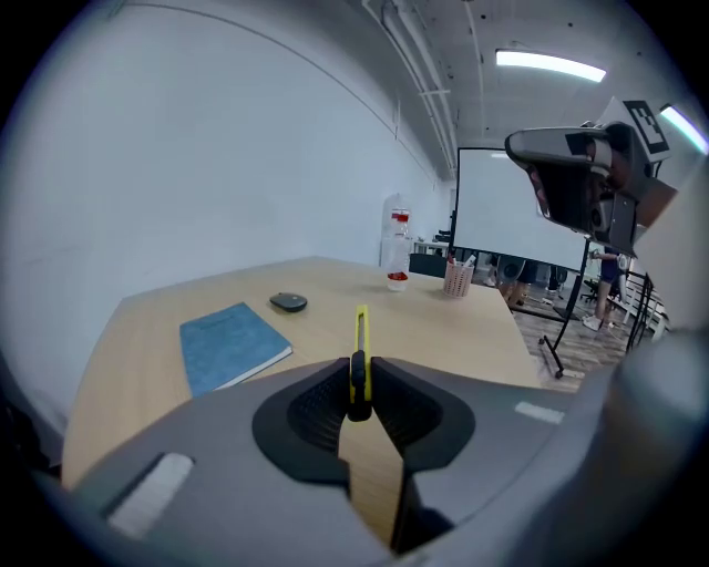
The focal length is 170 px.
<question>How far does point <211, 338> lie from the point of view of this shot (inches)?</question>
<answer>About 8.7 inches</answer>
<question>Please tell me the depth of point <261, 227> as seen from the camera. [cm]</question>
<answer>About 73.2 centimetres</answer>
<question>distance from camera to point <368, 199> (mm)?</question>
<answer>About 1409 millimetres</answer>
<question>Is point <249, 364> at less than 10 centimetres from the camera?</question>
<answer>Nope</answer>
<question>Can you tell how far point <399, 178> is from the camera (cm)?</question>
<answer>About 182.8 centimetres</answer>
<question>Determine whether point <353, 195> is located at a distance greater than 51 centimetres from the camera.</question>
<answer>Yep</answer>
